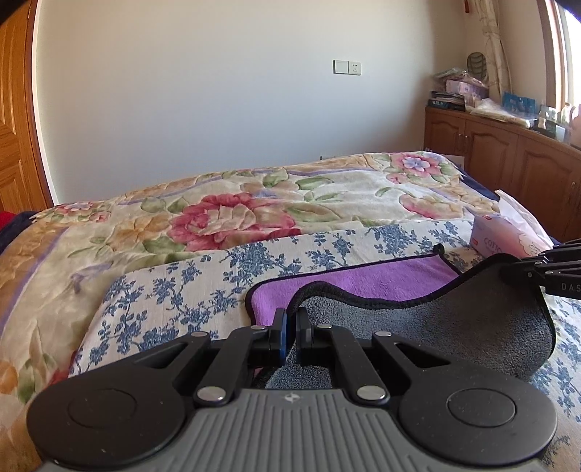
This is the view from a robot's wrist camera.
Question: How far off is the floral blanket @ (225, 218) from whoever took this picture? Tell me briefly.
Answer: That's 55 centimetres.

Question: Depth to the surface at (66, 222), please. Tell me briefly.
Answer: It's about 52 centimetres away.

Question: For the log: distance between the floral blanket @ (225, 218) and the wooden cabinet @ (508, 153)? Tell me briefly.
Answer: 131 centimetres or so.

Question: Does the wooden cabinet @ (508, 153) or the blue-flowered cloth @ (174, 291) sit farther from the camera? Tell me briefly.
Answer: I'd go with the wooden cabinet.

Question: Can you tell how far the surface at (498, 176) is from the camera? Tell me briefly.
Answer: About 105 centimetres from the camera.

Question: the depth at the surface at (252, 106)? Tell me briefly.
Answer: Depth: 130 centimetres.

